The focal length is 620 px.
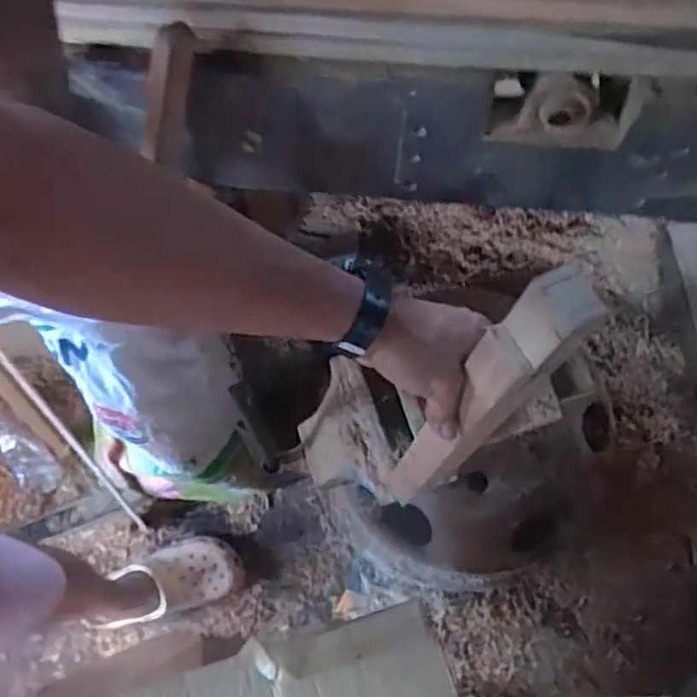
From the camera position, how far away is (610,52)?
1.887 feet

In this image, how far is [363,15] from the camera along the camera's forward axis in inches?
22.04

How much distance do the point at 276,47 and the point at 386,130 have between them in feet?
0.454

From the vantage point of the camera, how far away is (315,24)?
56.9 centimetres

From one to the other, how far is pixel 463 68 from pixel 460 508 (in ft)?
2.221

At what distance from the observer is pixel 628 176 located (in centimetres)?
70.2

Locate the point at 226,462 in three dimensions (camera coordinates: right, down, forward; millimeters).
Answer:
(-185, 174, 937)

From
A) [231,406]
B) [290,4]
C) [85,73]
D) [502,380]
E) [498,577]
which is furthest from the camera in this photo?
[498,577]

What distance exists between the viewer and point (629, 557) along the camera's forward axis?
1158 millimetres

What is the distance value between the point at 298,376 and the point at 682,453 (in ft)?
2.578

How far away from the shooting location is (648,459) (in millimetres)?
1209

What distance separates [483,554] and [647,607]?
1.294ft

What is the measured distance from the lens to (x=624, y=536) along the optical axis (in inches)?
46.13

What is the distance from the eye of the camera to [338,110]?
634 millimetres

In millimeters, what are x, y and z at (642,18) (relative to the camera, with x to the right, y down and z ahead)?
(264, -297, 553)

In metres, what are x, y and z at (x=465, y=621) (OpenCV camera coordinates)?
(0.215, 0.500, 1.128)

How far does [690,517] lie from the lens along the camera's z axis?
118.7cm

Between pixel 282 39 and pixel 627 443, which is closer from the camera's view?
pixel 282 39

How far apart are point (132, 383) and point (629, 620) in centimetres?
99.5

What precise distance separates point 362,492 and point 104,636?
1.853ft

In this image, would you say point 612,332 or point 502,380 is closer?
point 502,380

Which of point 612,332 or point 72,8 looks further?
point 612,332

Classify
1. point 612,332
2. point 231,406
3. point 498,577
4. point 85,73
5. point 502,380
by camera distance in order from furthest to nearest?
point 612,332 > point 498,577 > point 231,406 > point 85,73 > point 502,380
